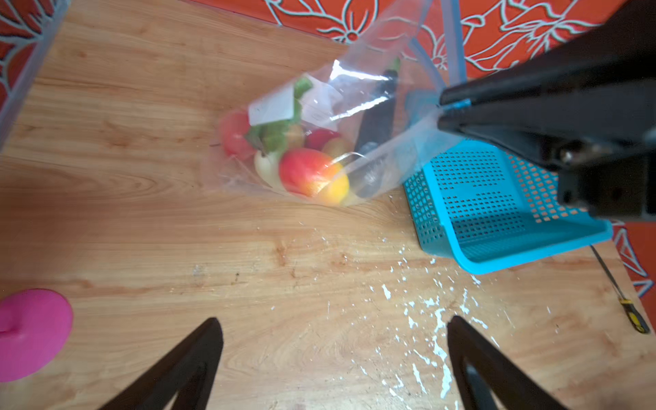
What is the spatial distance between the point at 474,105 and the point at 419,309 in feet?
1.03

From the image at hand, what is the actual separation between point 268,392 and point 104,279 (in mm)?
222

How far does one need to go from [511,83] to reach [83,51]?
0.53m

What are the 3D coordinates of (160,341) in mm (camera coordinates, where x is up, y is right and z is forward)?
(-150, -193, 255)

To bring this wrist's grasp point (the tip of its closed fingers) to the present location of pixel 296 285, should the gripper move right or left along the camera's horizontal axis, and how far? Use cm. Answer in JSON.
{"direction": "left", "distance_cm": 5.0}

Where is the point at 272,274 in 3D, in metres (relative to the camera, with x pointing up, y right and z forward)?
(-0.098, -0.083, 0.311)

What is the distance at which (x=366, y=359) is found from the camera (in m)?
0.31

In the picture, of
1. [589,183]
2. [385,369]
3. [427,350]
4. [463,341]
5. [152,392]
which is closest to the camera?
[152,392]

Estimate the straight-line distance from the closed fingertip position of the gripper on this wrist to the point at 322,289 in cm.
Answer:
24.0

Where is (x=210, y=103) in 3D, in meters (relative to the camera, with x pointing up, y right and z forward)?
(0.141, -0.197, 0.367)

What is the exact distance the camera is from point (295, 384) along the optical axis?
0.912 ft

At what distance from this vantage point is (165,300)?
0.27m

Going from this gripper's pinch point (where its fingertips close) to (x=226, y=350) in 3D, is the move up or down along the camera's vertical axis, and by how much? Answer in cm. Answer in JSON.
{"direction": "down", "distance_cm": 11.8}

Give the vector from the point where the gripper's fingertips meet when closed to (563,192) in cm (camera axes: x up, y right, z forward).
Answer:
(5.3, 13.6, 4.1)

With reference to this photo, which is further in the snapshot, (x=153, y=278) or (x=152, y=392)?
(x=153, y=278)

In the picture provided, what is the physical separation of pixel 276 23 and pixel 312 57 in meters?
0.12

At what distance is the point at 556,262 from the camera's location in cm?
47.5

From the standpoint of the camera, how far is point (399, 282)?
361 mm

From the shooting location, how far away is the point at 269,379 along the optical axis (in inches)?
10.72

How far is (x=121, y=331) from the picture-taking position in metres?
0.25

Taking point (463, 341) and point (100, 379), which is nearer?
point (463, 341)

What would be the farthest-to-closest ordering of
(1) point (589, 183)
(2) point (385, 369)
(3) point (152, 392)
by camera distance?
1. (2) point (385, 369)
2. (1) point (589, 183)
3. (3) point (152, 392)

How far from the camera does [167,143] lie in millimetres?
327

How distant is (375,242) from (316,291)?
0.388ft

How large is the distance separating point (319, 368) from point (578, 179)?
309 millimetres

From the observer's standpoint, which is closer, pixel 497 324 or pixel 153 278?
pixel 153 278

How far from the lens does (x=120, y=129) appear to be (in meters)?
0.31
